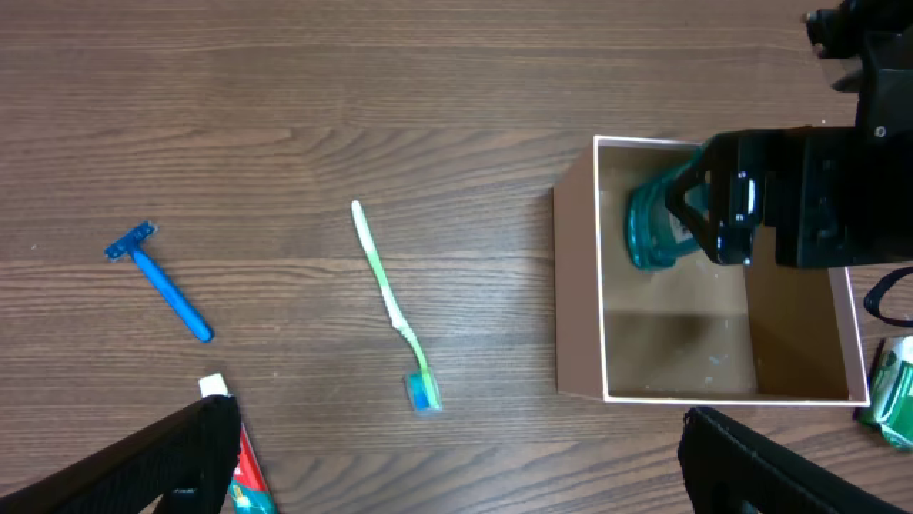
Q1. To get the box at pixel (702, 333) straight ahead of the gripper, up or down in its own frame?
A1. Down.

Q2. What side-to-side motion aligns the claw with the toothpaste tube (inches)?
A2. Left by 6.0 inches.

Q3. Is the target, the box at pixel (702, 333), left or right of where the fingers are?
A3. Right.

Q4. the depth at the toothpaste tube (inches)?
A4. Around 13.3 inches.

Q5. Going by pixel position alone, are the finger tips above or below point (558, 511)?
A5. Above.

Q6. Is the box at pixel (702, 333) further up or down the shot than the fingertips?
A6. Up.

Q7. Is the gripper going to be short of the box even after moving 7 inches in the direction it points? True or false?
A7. True.

